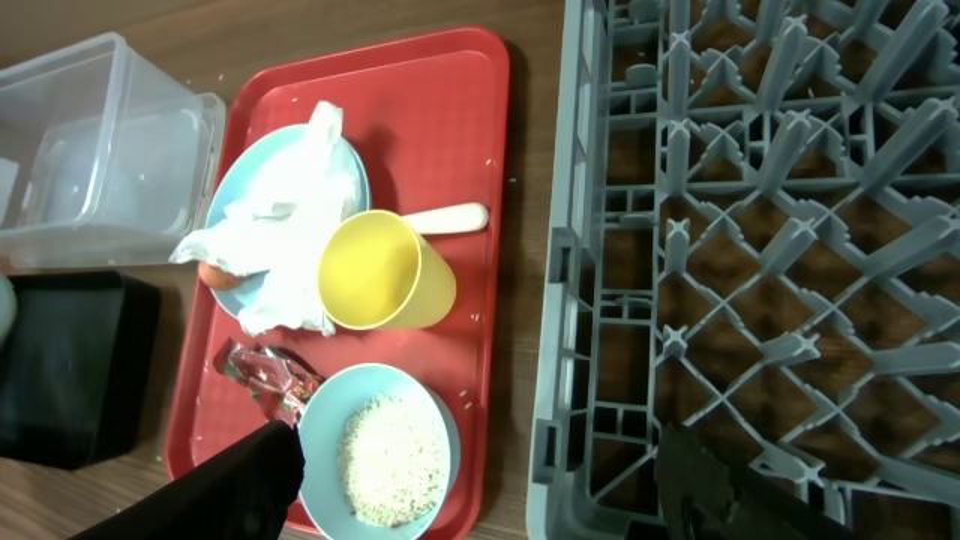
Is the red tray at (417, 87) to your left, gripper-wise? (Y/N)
Y
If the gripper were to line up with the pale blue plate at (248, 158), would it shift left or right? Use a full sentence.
Aligning the TCP with the pale blue plate at (248, 158) requires a shift to the left.
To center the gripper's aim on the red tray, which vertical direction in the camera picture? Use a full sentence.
In my own camera frame, to point at the red tray I have to go up.
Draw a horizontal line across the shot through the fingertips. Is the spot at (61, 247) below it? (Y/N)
N.
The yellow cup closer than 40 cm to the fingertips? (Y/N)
Y
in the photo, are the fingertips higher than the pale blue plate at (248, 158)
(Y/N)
N.
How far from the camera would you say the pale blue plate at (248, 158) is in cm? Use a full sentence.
The image puts the pale blue plate at (248, 158) at a depth of 46.1 cm.
